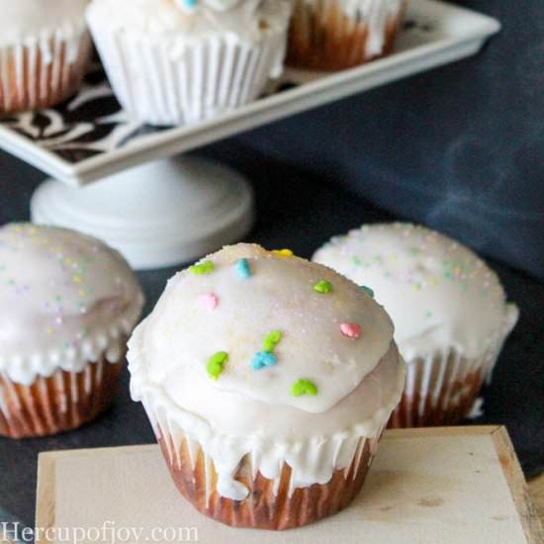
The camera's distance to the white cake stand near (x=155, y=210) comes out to 66.7 centimetres.
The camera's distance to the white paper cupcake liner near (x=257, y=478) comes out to 42.9 centimetres.
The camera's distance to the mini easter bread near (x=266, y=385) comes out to 41.2 centimetres.
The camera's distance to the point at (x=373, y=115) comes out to 72.0 centimetres.
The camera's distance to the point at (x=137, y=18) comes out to 57.7 centimetres.
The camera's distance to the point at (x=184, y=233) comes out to 66.5 centimetres.
